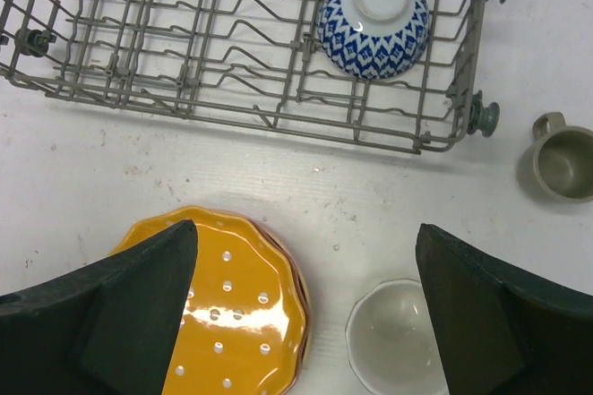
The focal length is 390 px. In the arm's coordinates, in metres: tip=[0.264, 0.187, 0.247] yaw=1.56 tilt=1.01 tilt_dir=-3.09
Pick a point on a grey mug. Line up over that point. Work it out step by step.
Grey mug: pixel (568, 165)
Going straight down, the gripper lands at: (336, 231)
Offset right in the picture ~ 0.221 m
Offset up in the picture ~ 0.061 m
Picture right, in the arm's axes = (cos(yaw), sin(yaw)) = (cos(1.56), sin(1.56)) = (0.011, 1.000)
Picture up, in the arm's axes = (-sin(yaw), cos(yaw)) = (-1.000, 0.011)
Move = offset right * picture right + offset up * picture up = 0.221 * (0.011, 1.000) + 0.061 * (-1.000, 0.011) = (-0.059, 0.222) m
Target = tip + move = (0.264, 0.187) + (-0.059, 0.222) = (0.205, 0.409) m
Length of the move = sqrt((-0.059)**2 + 0.222**2) = 0.230 m
Lined up already (within 0.02 m)? 0.230 >= 0.02, so no
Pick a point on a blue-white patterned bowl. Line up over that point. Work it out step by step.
Blue-white patterned bowl: pixel (375, 12)
Going straight down, the gripper lands at: (336, 231)
Offset right in the picture ~ 0.041 m
Offset up in the picture ~ 0.195 m
Picture right, in the arm's axes = (cos(yaw), sin(yaw)) = (cos(1.56), sin(1.56)) = (0.011, 1.000)
Picture up, in the arm's axes = (-sin(yaw), cos(yaw)) = (-1.000, 0.011)
Move = offset right * picture right + offset up * picture up = 0.041 * (0.011, 1.000) + 0.195 * (-1.000, 0.011) = (-0.195, 0.043) m
Target = tip + move = (0.264, 0.187) + (-0.195, 0.043) = (0.069, 0.230) m
Length of the move = sqrt((-0.195)**2 + 0.043**2) = 0.200 m
Lined up already (within 0.02 m)? 0.200 >= 0.02, so no
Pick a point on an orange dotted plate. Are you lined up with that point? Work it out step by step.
Orange dotted plate: pixel (238, 348)
Going straight down, the gripper lands at: (336, 231)
Offset right in the picture ~ -0.084 m
Offset up in the picture ~ -0.102 m
Picture right, in the arm's axes = (cos(yaw), sin(yaw)) = (cos(1.56), sin(1.56)) = (0.011, 1.000)
Picture up, in the arm's axes = (-sin(yaw), cos(yaw)) = (-1.000, 0.011)
Move = offset right * picture right + offset up * picture up = -0.084 * (0.011, 1.000) + (-0.102) * (-1.000, 0.011) = (0.101, -0.085) m
Target = tip + move = (0.264, 0.187) + (0.101, -0.085) = (0.365, 0.102) m
Length of the move = sqrt(0.101**2 + (-0.085)**2) = 0.132 m
Lined up (within 0.02 m)? 0.132 >= 0.02, so no
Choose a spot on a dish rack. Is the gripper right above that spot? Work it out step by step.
Dish rack: pixel (172, 41)
Going straight down, the gripper lands at: (336, 231)
Offset right in the picture ~ -0.182 m
Offset up in the picture ~ 0.213 m
Picture right, in the arm's axes = (cos(yaw), sin(yaw)) = (cos(1.56), sin(1.56)) = (0.011, 1.000)
Picture up, in the arm's axes = (-sin(yaw), cos(yaw)) = (-1.000, 0.011)
Move = offset right * picture right + offset up * picture up = -0.182 * (0.011, 1.000) + 0.213 * (-1.000, 0.011) = (-0.215, -0.180) m
Target = tip + move = (0.264, 0.187) + (-0.215, -0.180) = (0.049, 0.007) m
Length of the move = sqrt((-0.215)**2 + (-0.180)**2) = 0.280 m
Lined up (within 0.02 m)? 0.280 >= 0.02, so no
